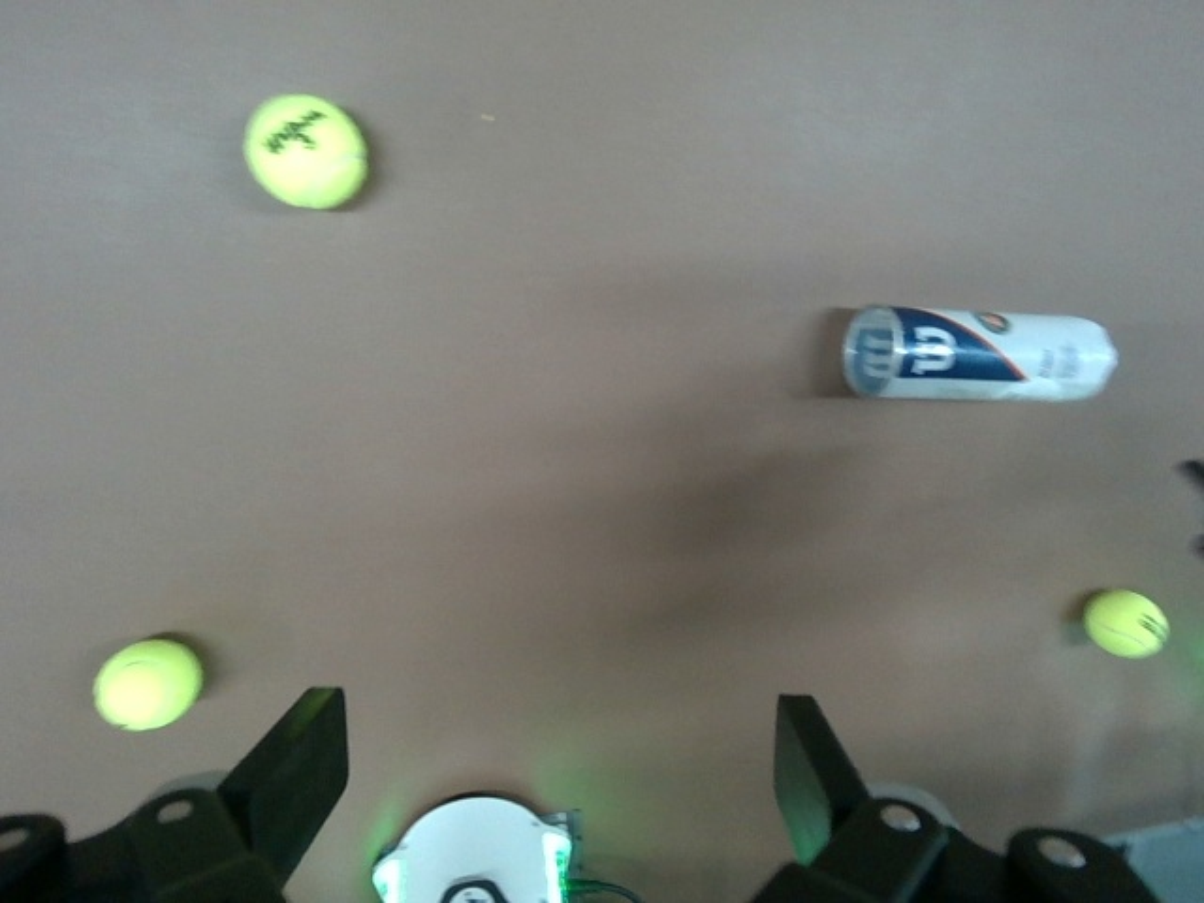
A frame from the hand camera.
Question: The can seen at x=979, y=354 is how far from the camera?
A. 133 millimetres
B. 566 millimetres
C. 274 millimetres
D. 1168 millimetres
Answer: B.

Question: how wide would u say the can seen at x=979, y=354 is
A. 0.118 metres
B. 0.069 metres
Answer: B.

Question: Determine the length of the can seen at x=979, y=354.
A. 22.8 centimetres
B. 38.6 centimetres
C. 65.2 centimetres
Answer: A.

